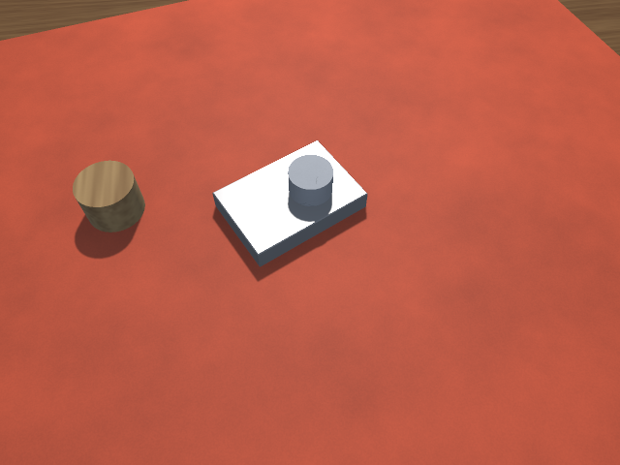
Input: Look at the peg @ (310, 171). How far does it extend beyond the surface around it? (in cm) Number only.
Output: 1.4
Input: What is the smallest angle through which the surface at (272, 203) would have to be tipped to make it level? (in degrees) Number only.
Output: 0
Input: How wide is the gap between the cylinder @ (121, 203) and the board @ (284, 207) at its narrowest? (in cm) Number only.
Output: 3.9
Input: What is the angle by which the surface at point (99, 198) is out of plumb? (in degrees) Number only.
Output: 90
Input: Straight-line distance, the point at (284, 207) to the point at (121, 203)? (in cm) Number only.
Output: 8.3
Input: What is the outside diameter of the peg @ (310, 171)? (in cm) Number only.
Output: 2.4
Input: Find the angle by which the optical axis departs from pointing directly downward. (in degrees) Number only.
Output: 34
